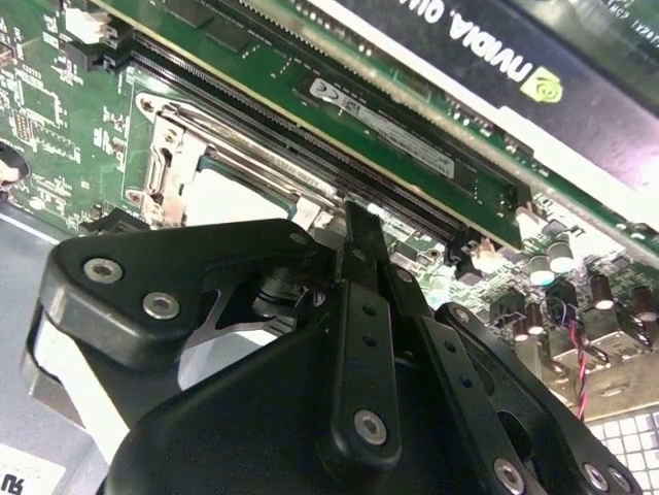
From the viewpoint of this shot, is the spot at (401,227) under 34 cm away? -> Yep
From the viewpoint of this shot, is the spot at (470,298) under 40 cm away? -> Yep
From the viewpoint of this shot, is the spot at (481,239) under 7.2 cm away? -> Nope
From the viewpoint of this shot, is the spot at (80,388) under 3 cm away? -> Nope
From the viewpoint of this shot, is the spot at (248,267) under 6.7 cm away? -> Nope
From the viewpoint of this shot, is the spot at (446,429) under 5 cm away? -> Nope
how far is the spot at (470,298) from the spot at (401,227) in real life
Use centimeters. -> Approximately 5.1 cm.
